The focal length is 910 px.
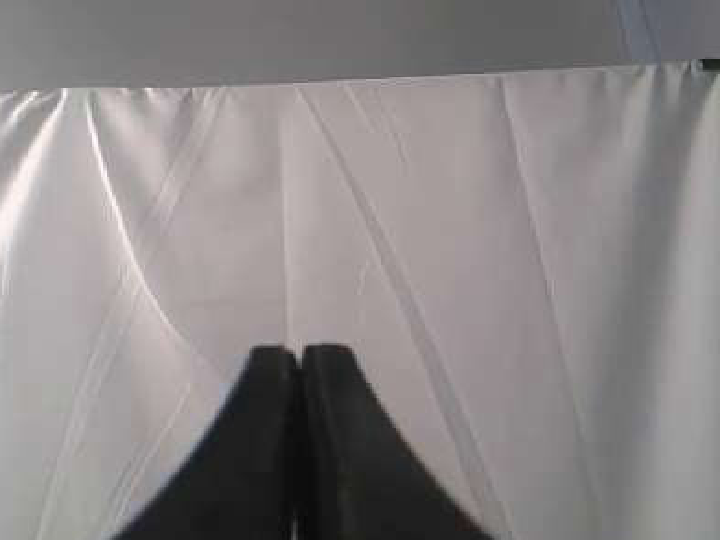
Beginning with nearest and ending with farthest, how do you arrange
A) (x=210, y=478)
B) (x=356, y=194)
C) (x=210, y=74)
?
(x=210, y=478), (x=356, y=194), (x=210, y=74)

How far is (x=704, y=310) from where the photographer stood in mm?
926

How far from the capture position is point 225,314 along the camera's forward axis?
95.2 cm

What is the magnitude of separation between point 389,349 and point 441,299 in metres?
0.075

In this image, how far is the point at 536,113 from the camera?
3.346ft

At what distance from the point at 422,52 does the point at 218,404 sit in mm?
512

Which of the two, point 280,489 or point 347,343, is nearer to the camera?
point 280,489

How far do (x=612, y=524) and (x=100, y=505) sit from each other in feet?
1.556

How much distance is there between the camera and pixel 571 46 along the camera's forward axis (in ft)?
3.700

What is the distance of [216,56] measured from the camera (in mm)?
1144

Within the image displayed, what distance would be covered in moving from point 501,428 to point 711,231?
0.296 m

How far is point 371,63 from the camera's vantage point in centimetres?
113.2

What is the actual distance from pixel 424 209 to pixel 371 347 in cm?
16.4

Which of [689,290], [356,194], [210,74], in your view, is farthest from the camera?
[210,74]

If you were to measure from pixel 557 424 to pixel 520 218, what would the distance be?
0.215 metres

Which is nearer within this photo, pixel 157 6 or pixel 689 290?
pixel 689 290

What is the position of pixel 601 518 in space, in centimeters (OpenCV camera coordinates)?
(21.5, 22.1, 86.8)

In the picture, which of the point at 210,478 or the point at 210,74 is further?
the point at 210,74

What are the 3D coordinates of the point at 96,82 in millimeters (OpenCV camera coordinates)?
(-339, -241, 1135)

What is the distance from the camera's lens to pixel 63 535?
0.883 meters

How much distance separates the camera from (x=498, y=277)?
37.66 inches

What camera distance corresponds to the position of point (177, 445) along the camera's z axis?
2.978 feet

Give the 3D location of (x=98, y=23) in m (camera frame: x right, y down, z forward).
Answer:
(-0.349, -0.329, 1.170)
